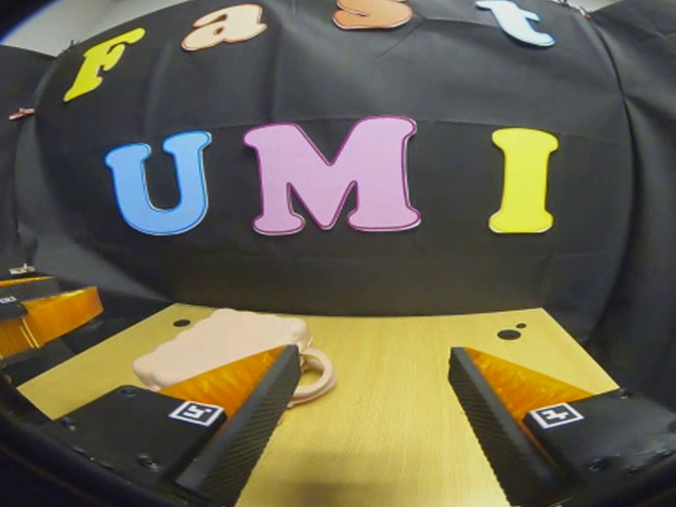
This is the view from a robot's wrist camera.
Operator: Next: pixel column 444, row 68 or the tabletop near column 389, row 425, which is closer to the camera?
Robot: It's the tabletop near column 389, row 425.
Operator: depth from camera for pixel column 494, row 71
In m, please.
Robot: 0.441m from the camera.
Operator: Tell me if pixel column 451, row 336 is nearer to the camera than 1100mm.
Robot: Yes.
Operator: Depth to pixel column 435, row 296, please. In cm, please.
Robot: Pixel column 435, row 296 sits about 69.1cm away.
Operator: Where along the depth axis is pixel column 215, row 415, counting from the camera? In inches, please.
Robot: I'd estimate 2.8in.
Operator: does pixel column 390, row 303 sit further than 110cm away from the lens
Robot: No.
